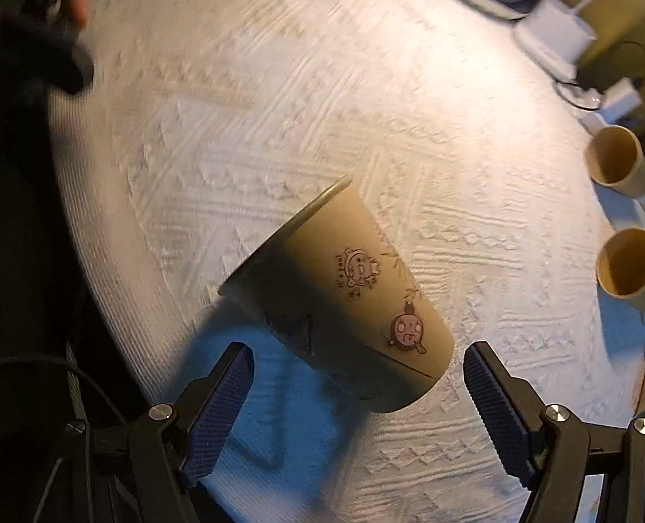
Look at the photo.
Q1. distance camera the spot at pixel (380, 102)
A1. Depth: 21.1 centimeters.

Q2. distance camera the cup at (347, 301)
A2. Depth: 11.0 centimeters.

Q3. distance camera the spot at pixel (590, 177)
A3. Depth: 26.3 centimeters.

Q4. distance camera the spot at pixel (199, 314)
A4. Depth: 15.9 centimeters.

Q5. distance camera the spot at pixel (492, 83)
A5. Depth: 25.2 centimeters.

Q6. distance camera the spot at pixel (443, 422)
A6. Depth: 17.2 centimeters.

